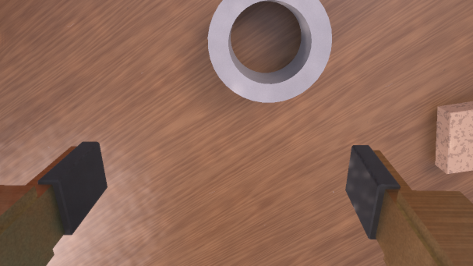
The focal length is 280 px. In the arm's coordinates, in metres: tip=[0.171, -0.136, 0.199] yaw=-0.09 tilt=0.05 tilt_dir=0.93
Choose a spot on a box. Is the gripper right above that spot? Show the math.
Box: at (467, 136)
Going straight down, the gripper lands at: (235, 79)
Gap right in the image ≈ 0.259 m
Gap up in the image ≈ -0.070 m
Image right, in the arm's axes = (cos(yaw), sin(yaw)) = (cos(-0.09), sin(-0.09)) = (0.996, -0.090)
Image up, in the arm's axes = (-sin(yaw), cos(yaw)) = (0.090, 0.996)
Move = gap right · image right + gap up · image up = 0.259 · (0.996, -0.090) + (-0.070) · (0.090, 0.996) = (0.252, -0.093) m
Target = tip + move = (0.171, -0.136) + (0.252, -0.093) = (0.423, -0.229) m
Length of the move = √(0.252² + (-0.093)²) = 0.269 m
Lined up (within 0.02 m)? 0.269 ≥ 0.02, so no
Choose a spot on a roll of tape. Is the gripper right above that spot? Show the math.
Roll of tape: at (305, 55)
Going straight down, the gripper lands at: (235, 79)
Gap right in the image ≈ 0.068 m
Gap up in the image ≈ 0.021 m
Image right, in the arm's axes = (cos(yaw), sin(yaw)) = (cos(-0.09), sin(-0.09)) = (0.996, -0.090)
Image up, in the arm's axes = (-sin(yaw), cos(yaw)) = (0.090, 0.996)
Move = gap right · image right + gap up · image up = 0.068 · (0.996, -0.090) + 0.021 · (0.090, 0.996) = (0.070, 0.015) m
Target = tip + move = (0.171, -0.136) + (0.070, 0.015) = (0.241, -0.121) m
Length of the move = √(0.070² + 0.015²) = 0.072 m
Lined up (within 0.02 m)? 0.072 ≥ 0.02, so no
